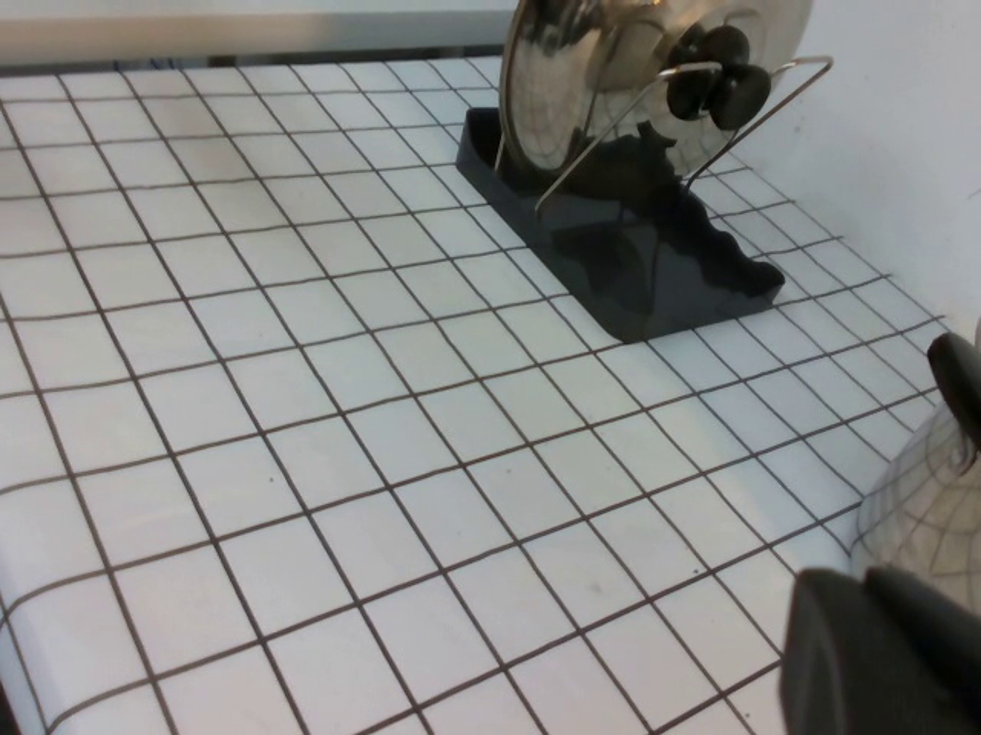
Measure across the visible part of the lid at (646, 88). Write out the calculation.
True size: about 14.5 cm
Edge pixels: (501, 88), (768, 88)
Size in pixels = 768 - 501 = 267 px
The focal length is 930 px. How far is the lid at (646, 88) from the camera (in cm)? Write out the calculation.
Distance from the camera = focal length * true size / size in pixels = 930 * 14.5 / 267 = 50.5 cm
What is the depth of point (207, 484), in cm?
39.1
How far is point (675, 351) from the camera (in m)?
0.558
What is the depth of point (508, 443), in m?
0.459
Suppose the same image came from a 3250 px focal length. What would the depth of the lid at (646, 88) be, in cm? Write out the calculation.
Distance from the camera = focal length * true size / size in pixels = 3250 * 14.5 / 267 = 176.5 cm
